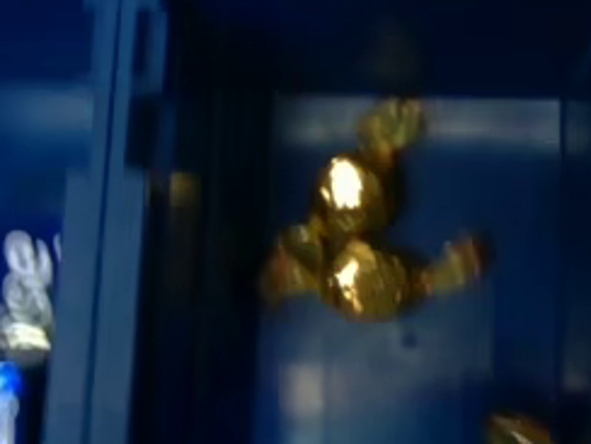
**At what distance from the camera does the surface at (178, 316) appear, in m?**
About 0.168 metres

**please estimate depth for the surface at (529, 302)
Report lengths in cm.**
About 20.9 centimetres

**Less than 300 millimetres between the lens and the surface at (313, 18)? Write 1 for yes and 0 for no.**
1

